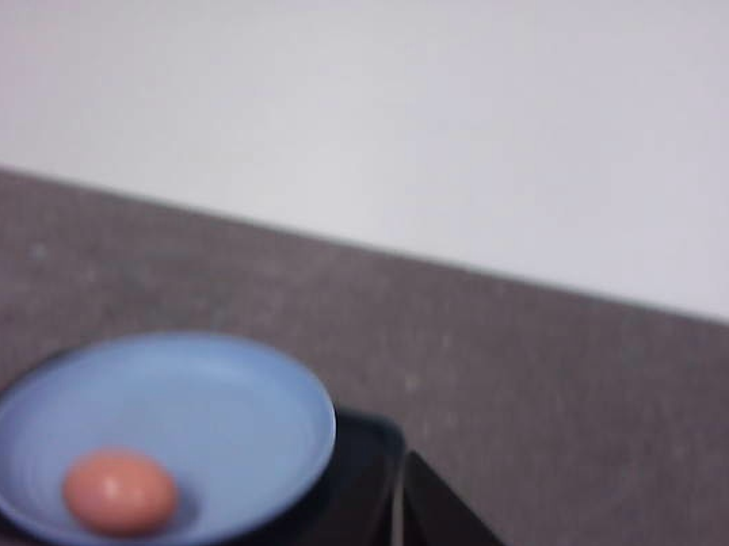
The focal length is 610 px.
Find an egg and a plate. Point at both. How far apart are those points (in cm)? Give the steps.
Egg: pixel (117, 491), depth ≈ 30.6 cm
Plate: pixel (228, 412), depth ≈ 42.7 cm
Offset in the image plane ≈ 3.0 cm
Depth offset = 42.7 − 30.6 = 12.1 cm
Distance = √(offset in the image plane² + depth offset²) = √(3.0² + 12.1²) = 12.5 cm
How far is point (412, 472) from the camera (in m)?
0.114
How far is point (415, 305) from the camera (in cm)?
63.8
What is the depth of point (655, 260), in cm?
70.9
